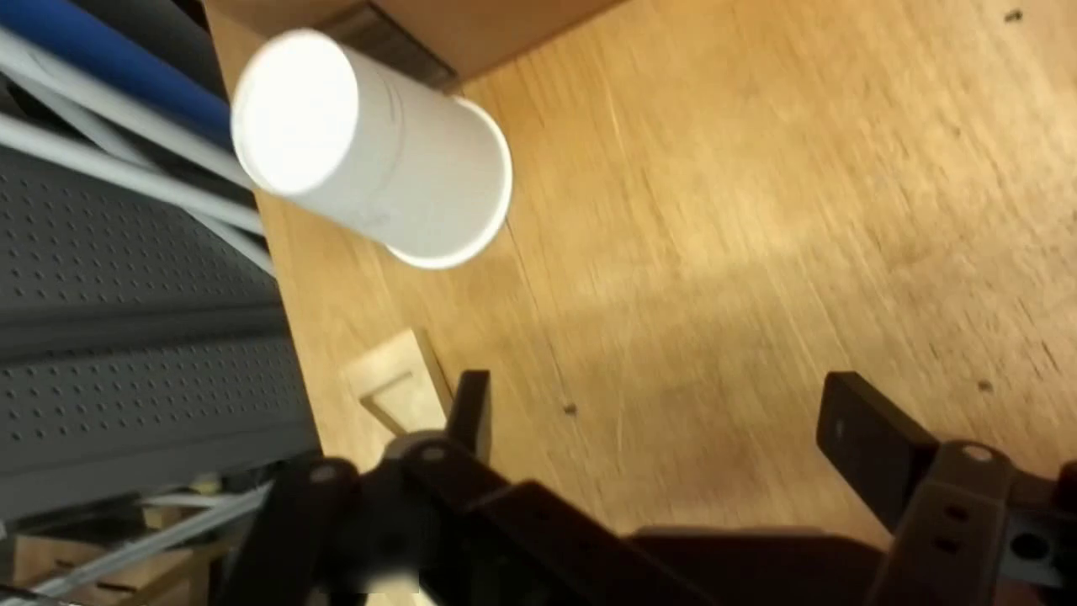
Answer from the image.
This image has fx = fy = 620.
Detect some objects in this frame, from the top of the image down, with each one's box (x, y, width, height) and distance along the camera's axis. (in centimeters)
- white paper cup: [231, 29, 281, 239]; 22.6 cm
- white metal pole: [0, 114, 264, 120]; 71.7 cm
- gray perforated metal panel: [0, 148, 317, 371]; 91.1 cm
- light wooden block: [343, 330, 109, 276]; 32.4 cm
- white metal pole: [0, 485, 269, 121]; 133.1 cm
- brown cardboard box: [13, 536, 195, 70]; 145.9 cm

